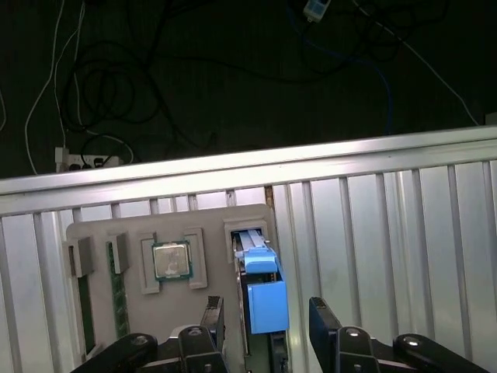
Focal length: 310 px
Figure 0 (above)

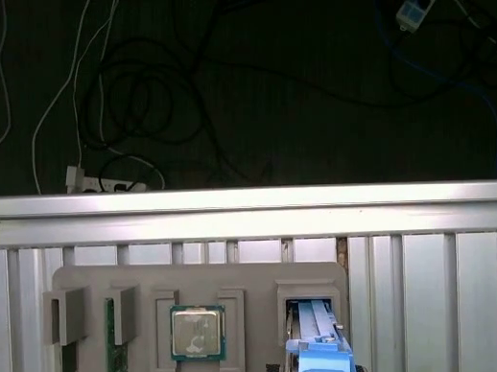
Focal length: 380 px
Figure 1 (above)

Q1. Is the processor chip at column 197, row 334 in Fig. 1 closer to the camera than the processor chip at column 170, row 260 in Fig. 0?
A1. yes

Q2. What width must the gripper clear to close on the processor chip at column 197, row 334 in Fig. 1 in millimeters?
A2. 36

